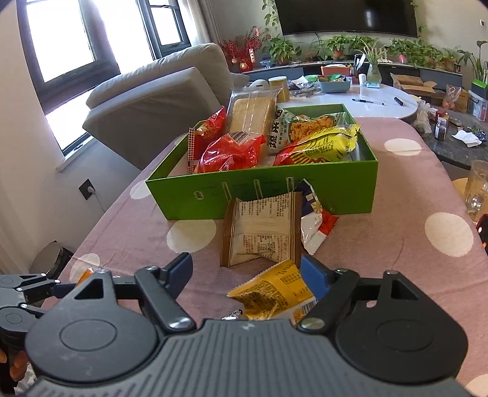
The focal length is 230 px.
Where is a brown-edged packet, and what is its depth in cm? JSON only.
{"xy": [262, 232], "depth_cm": 21.4}
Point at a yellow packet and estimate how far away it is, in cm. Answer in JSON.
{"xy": [271, 290], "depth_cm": 16.8}
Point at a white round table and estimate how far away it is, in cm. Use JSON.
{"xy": [378, 95], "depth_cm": 84.1}
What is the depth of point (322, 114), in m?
0.356
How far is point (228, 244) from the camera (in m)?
0.232
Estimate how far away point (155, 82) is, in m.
0.569
